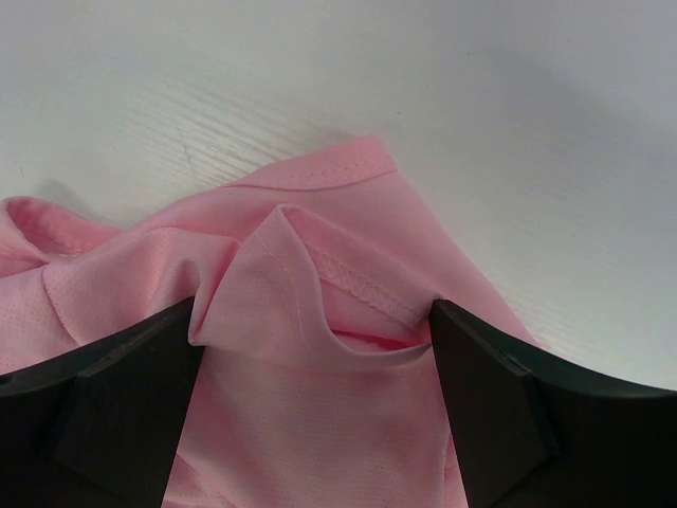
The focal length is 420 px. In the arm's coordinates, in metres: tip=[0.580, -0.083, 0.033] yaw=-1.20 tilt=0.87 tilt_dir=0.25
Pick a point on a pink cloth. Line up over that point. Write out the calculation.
Pink cloth: pixel (315, 261)
Where the gripper would land: (319, 307)
Error right in the picture ≈ -0.003 m
Error up in the picture ≈ 0.017 m
Picture right, in the arm's axes = (cos(yaw), sin(yaw)) = (cos(-1.20), sin(-1.20)) = (0.362, -0.932)
Picture up, in the arm's axes = (-sin(yaw), cos(yaw)) = (0.932, 0.362)
Move = error right × picture right + error up × picture up = -0.003 × (0.362, -0.932) + 0.017 × (0.932, 0.362) = (0.015, 0.009) m
New position = tip + move = (0.580, -0.083) + (0.015, 0.009) = (0.595, -0.074) m
Distance to move = √(0.015² + 0.009²) = 0.017 m
Lined up before the move (within 0.02 m)? 0.017 < 0.02, so yes
